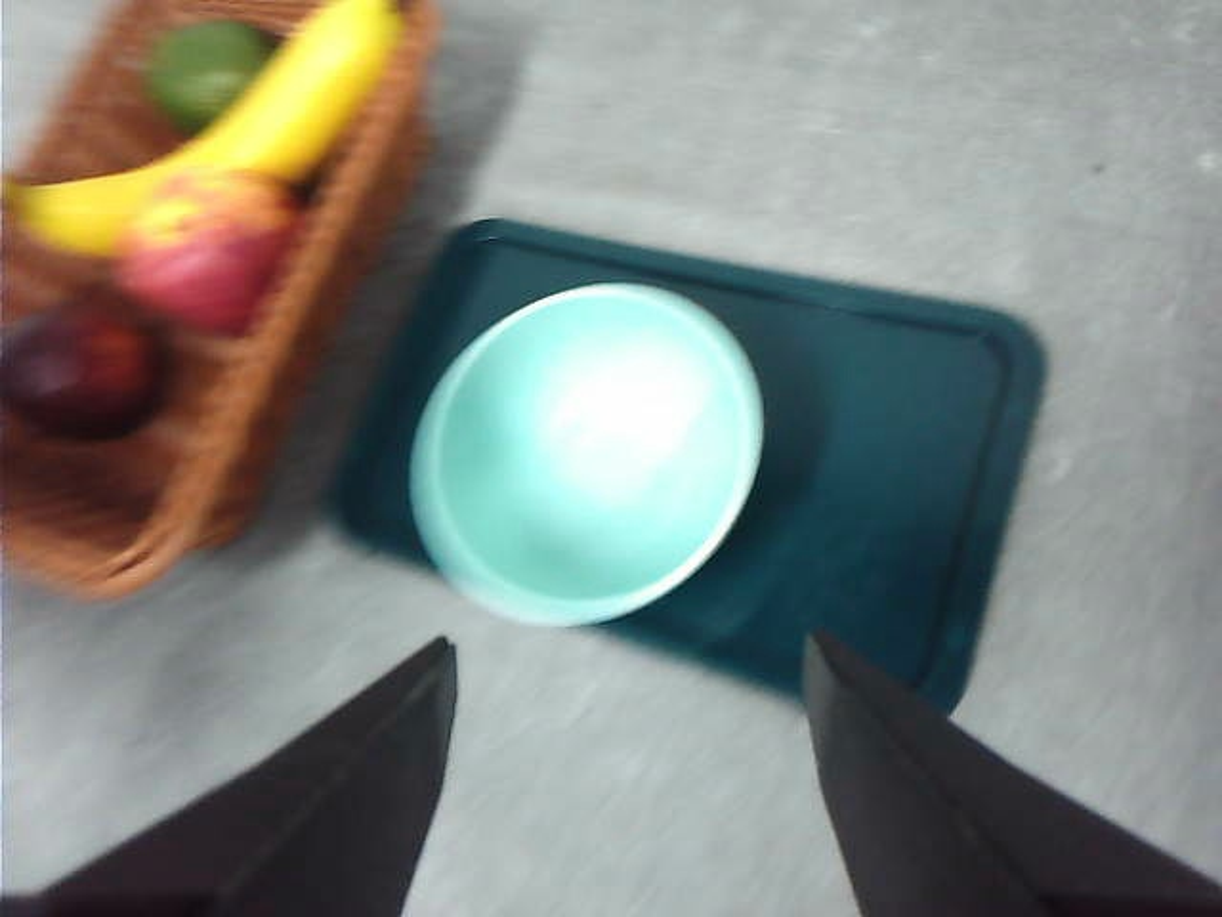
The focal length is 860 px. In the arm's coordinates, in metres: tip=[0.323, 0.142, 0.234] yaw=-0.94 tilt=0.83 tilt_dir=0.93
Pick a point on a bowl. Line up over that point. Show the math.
Bowl: at (585, 451)
Spot straight below the gripper: (801, 765)
Gap right in the picture ≈ -0.078 m
Gap up in the picture ≈ 0.122 m
Picture right, in the arm's axes = (cos(yaw), sin(yaw)) = (cos(-0.94), sin(-0.94)) = (0.590, -0.808)
Picture up, in the arm's axes = (-sin(yaw), cos(yaw)) = (0.808, 0.590)
Move = gap right × picture right + gap up × picture up = -0.078 × (0.590, -0.808) + 0.122 × (0.808, 0.590) = (0.053, 0.135) m
New position = tip + move = (0.323, 0.142) + (0.053, 0.135) = (0.376, 0.277) m
Length of the move = √(0.053² + 0.135²) = 0.145 m
Lined up before the move (within 0.02 m)? 0.145 ≥ 0.02, so no
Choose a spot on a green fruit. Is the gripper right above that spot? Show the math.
Green fruit: at (207, 62)
Spot straight below the gripper: (801, 765)
Gap right in the picture ≈ -0.251 m
Gap up in the picture ≈ 0.319 m
Picture right, in the arm's axes = (cos(yaw), sin(yaw)) = (cos(-0.94), sin(-0.94)) = (0.590, -0.808)
Picture up, in the arm's axes = (-sin(yaw), cos(yaw)) = (0.808, 0.590)
Move = gap right × picture right + gap up × picture up = -0.251 × (0.590, -0.808) + 0.319 × (0.808, 0.590) = (0.110, 0.391) m
New position = tip + move = (0.323, 0.142) + (0.110, 0.391) = (0.433, 0.533) m
Length of the move = √(0.110² + 0.391²) = 0.406 m
Lined up (within 0.02 m)? 0.406 ≥ 0.02, so no
